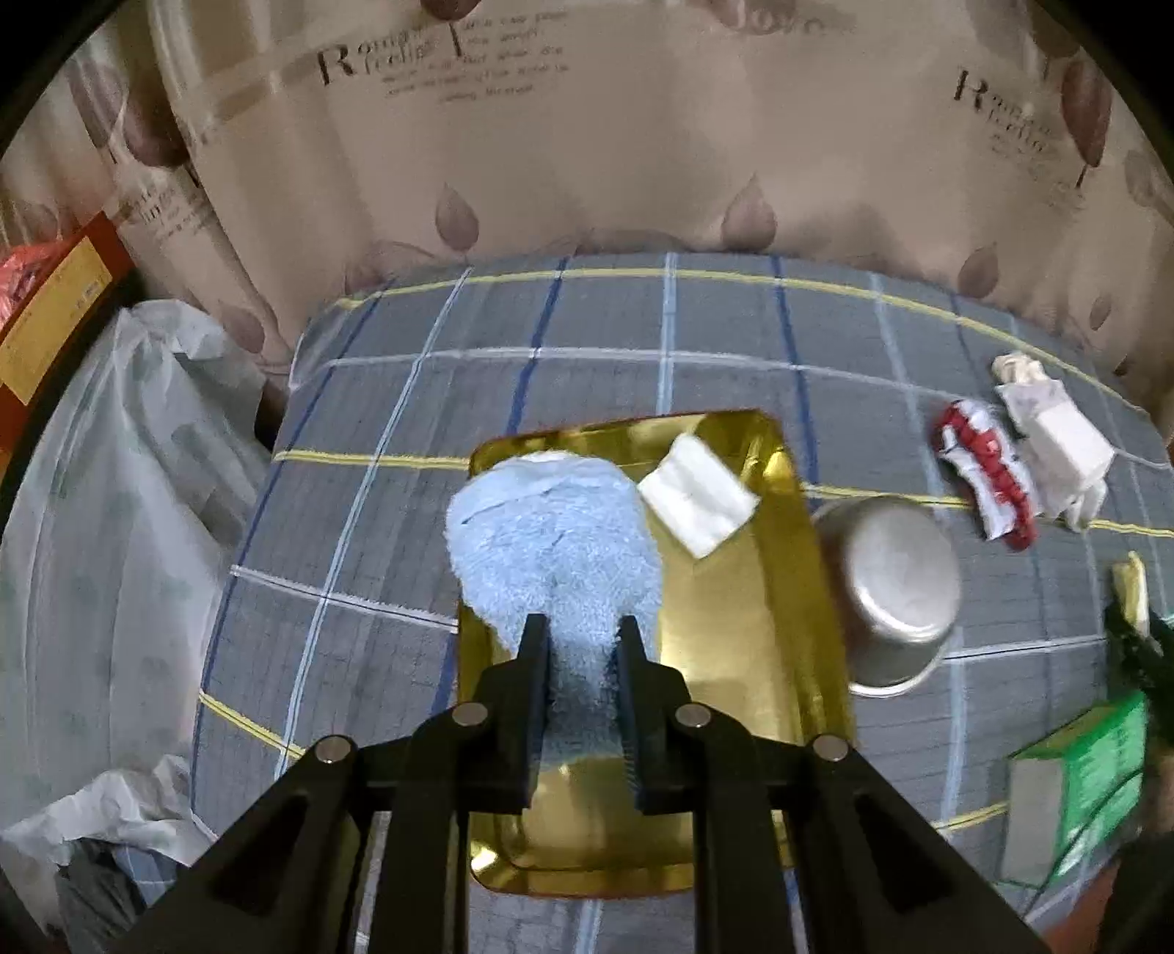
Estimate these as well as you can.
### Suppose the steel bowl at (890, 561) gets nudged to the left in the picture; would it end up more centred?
yes

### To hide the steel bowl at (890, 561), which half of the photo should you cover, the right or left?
right

